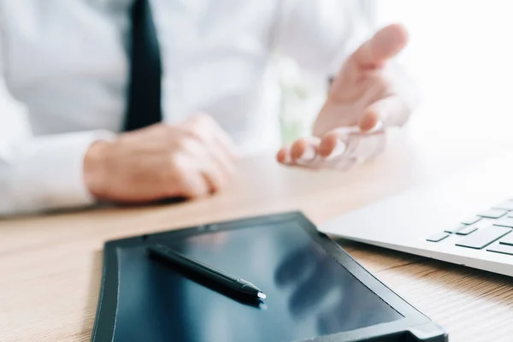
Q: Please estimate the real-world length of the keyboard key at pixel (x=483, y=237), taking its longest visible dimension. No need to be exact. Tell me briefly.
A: Physically, the keyboard key at pixel (x=483, y=237) is about 4 cm in length.
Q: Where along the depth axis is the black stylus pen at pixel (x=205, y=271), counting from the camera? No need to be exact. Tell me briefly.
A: The range from the camera to the black stylus pen at pixel (x=205, y=271) is 49 cm.
